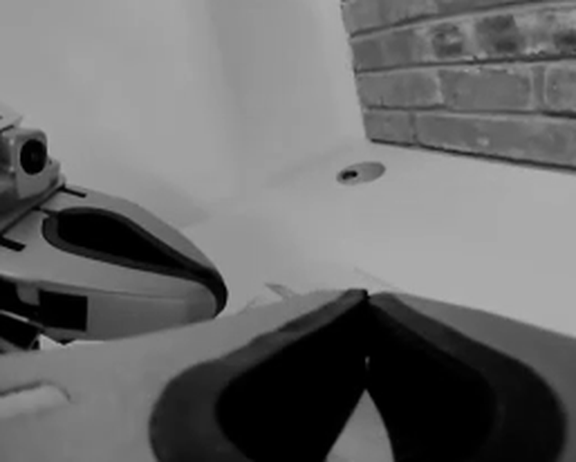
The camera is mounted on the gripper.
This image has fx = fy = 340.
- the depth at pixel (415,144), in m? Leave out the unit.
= 0.458
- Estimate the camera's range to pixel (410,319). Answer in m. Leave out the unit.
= 0.092
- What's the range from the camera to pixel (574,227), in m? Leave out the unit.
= 0.232
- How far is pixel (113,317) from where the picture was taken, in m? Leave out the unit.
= 0.147
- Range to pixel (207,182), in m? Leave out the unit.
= 0.476
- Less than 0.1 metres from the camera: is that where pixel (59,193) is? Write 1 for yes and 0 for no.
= 0
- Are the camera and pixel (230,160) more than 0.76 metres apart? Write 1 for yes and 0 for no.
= 0
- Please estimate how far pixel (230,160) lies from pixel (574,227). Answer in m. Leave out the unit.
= 0.420
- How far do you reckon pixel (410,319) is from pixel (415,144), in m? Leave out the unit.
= 0.422
